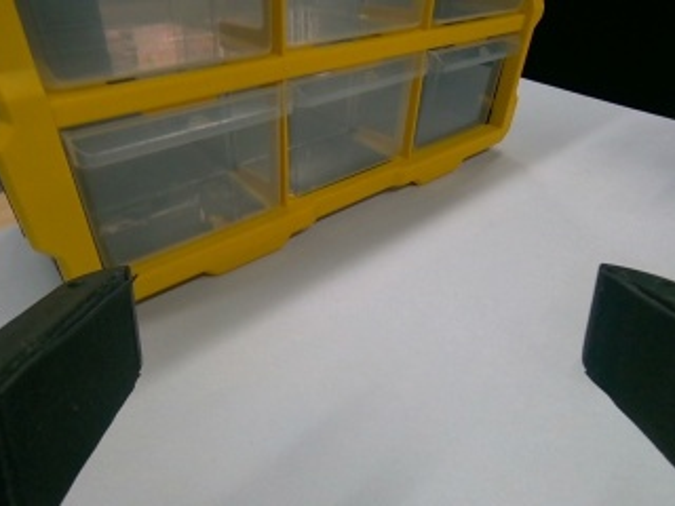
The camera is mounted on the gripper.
viewer distance to the spot at pixel (x=437, y=108):
373 millimeters
the spot at pixel (x=226, y=435) range from camera:
198 millimeters
more distant of the spot at pixel (x=89, y=416) / the spot at pixel (x=640, y=173):
the spot at pixel (x=640, y=173)
depth offset the spot at pixel (x=665, y=127) relative to the spot at pixel (x=625, y=361):
446 millimeters
direct distance the spot at pixel (x=437, y=108)–the spot at pixel (x=665, y=127):
319 millimeters
the spot at pixel (x=380, y=43) depth:
287 millimeters
the spot at pixel (x=89, y=416) distance from the spot at pixel (x=640, y=173):
482 millimeters
